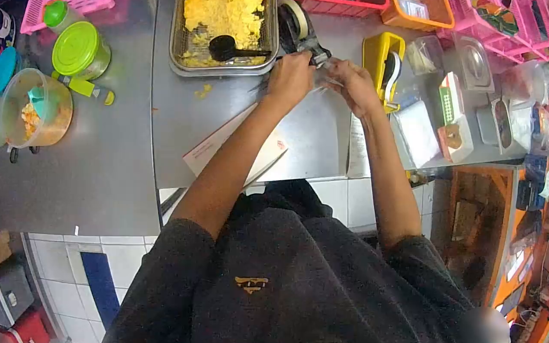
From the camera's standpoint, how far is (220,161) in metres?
0.392

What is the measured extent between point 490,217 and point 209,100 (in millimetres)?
1580

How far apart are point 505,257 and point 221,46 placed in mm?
1367

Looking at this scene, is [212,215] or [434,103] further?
[434,103]

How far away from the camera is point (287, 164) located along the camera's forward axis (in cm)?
57.3

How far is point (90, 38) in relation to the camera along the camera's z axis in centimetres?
37.2

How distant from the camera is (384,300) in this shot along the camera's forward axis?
0.798ft

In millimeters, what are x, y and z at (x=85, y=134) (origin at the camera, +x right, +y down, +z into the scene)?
(-425, -83, 484)

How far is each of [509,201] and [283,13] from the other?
1.155m

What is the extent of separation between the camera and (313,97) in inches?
23.51

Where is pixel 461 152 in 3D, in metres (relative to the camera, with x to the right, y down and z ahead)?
(0.555, -0.056, 0.643)

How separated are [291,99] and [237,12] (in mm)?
248

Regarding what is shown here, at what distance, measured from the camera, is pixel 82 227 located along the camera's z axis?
0.504 meters

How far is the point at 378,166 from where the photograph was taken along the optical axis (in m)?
0.441

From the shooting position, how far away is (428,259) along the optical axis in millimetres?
327

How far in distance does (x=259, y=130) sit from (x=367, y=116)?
200 mm

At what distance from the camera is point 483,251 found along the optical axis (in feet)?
4.055

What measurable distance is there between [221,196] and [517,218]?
49.29 inches

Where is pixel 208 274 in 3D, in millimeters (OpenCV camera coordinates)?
(-72, 113, 271)
